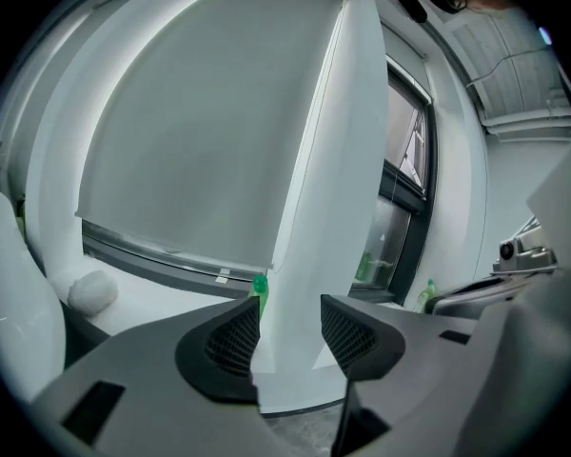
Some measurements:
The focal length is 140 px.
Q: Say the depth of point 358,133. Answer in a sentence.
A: Point 358,133 lies at roughly 201 millimetres from the camera.
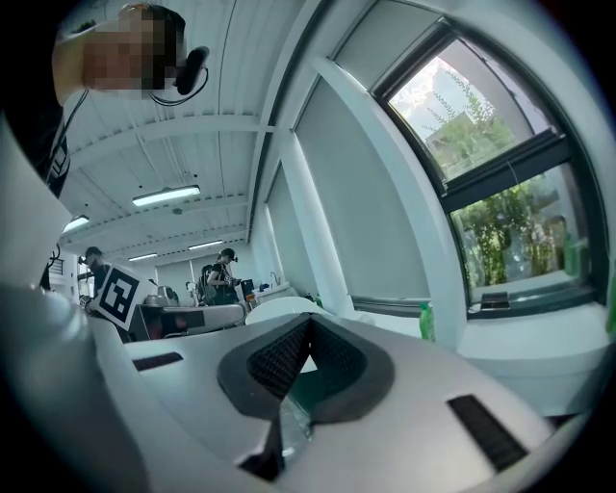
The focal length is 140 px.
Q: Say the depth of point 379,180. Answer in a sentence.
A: Point 379,180 lies at roughly 766 millimetres from the camera.
